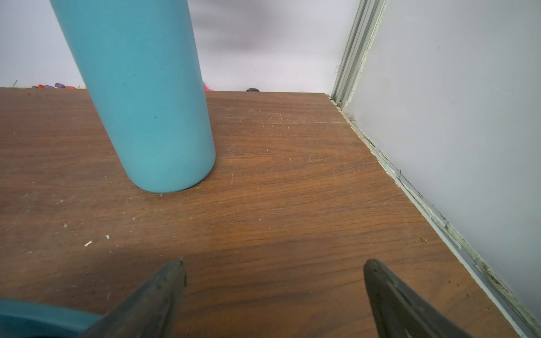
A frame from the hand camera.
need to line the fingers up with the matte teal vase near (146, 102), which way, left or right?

For the matte teal vase near (146, 102), it's left.

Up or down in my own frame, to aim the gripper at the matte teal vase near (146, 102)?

It's up in the gripper's frame.

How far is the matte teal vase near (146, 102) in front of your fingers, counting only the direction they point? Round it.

Approx. 8cm.

